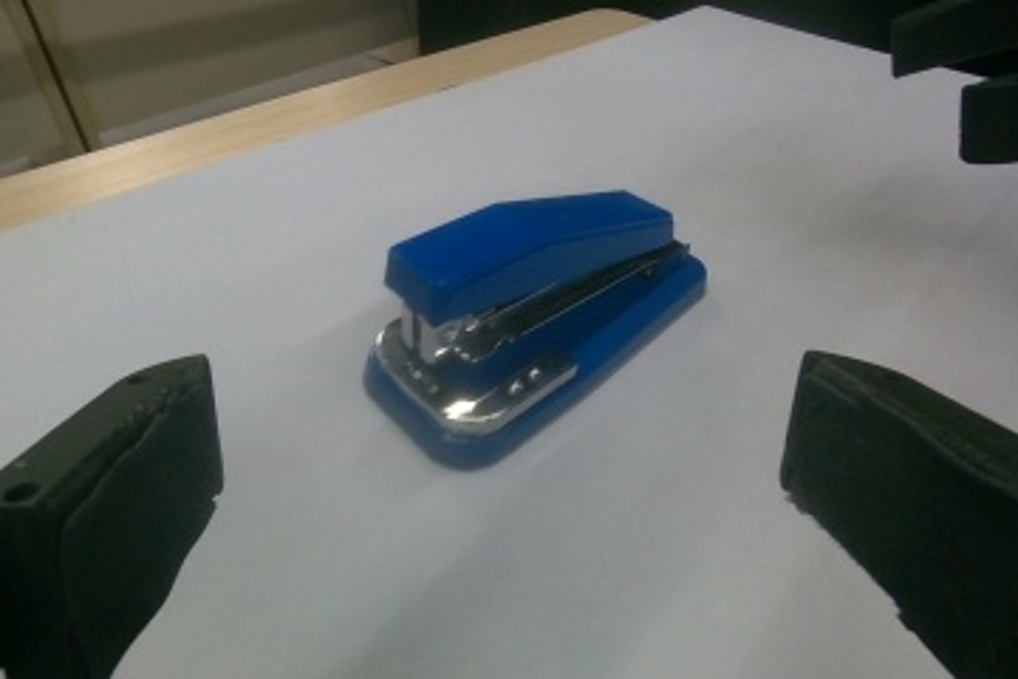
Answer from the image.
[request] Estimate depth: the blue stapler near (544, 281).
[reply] That's 18.0 cm.
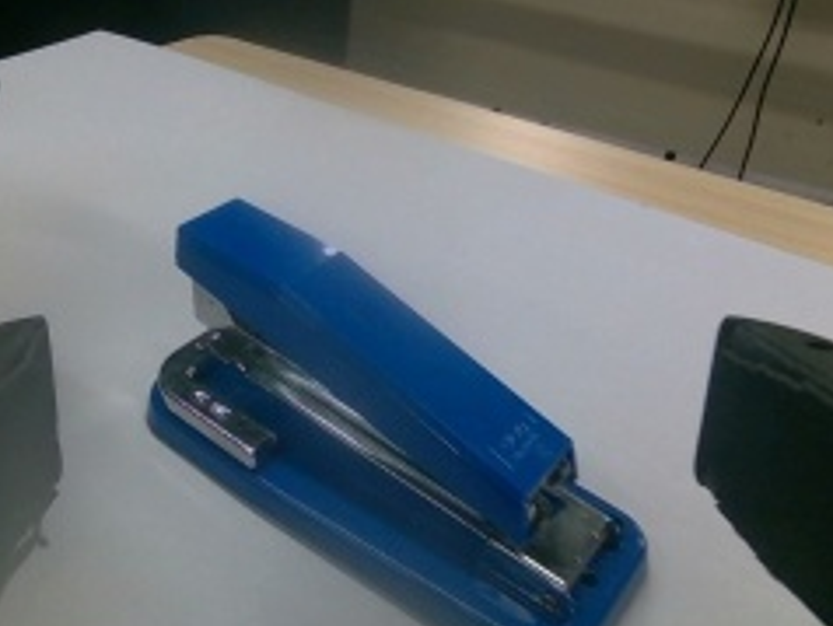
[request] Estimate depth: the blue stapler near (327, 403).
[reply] That's 19.0 cm.
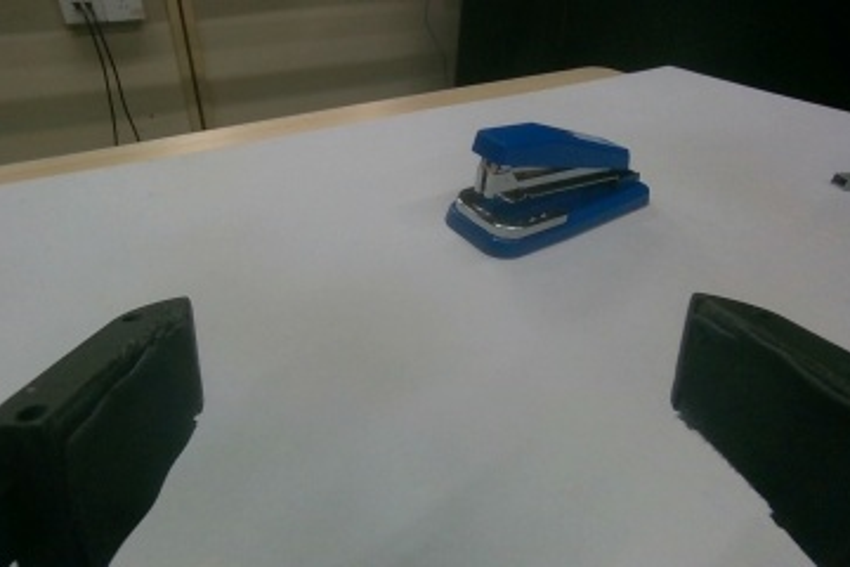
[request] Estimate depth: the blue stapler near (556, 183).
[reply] That's 29.8 cm.
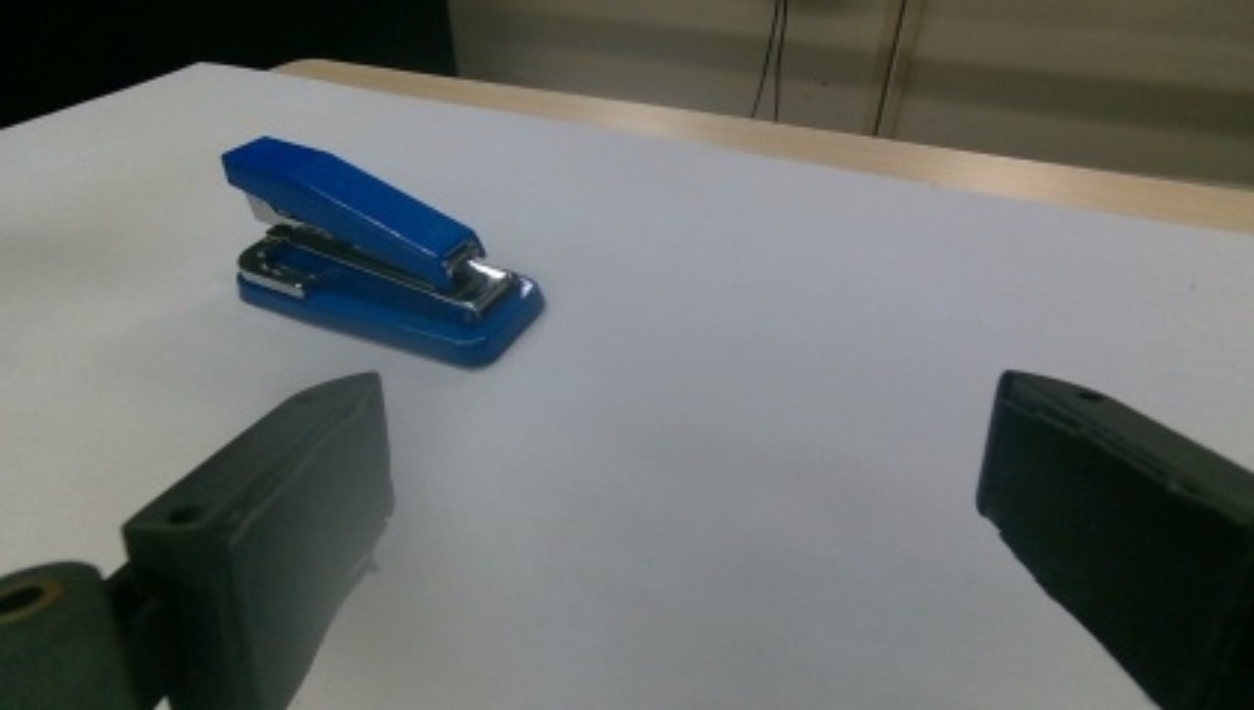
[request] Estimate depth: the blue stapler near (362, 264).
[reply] That's 25.2 cm.
